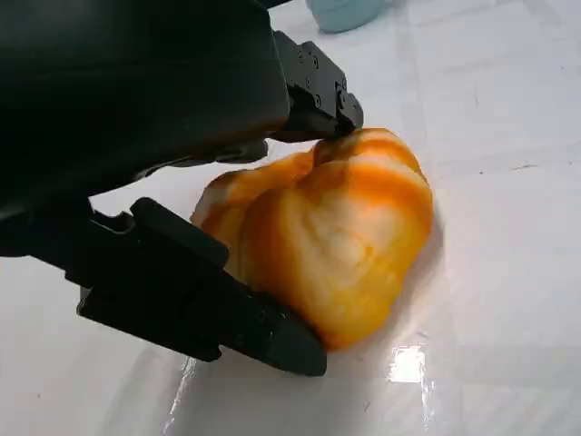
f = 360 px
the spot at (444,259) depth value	5.5 inches
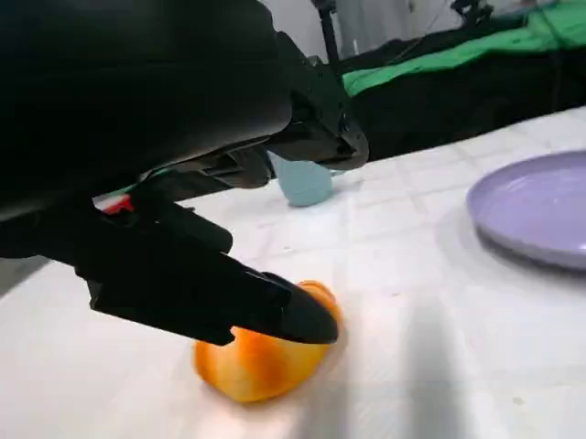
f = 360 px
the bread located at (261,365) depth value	9.0 inches
